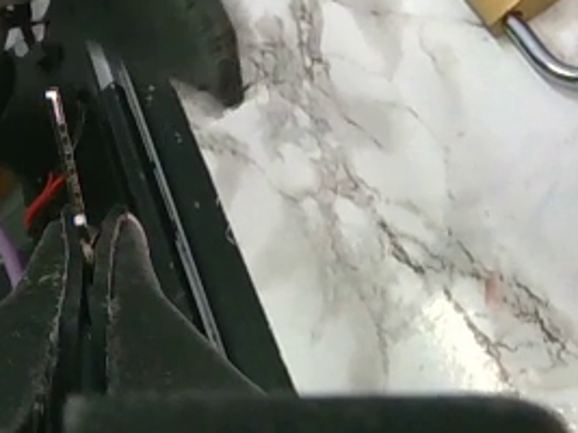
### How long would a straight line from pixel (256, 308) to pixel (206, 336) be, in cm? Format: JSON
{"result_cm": 3.1}

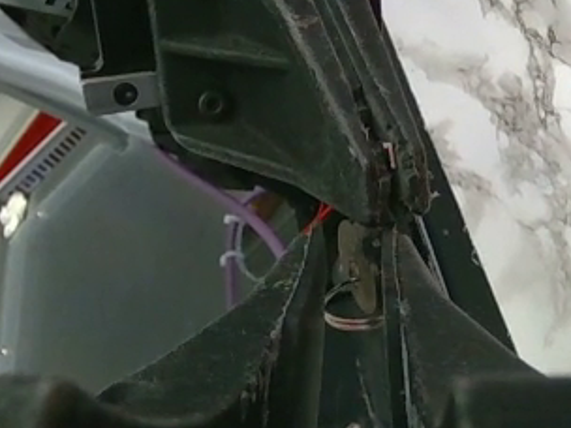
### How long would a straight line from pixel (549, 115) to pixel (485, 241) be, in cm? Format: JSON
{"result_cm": 8.2}

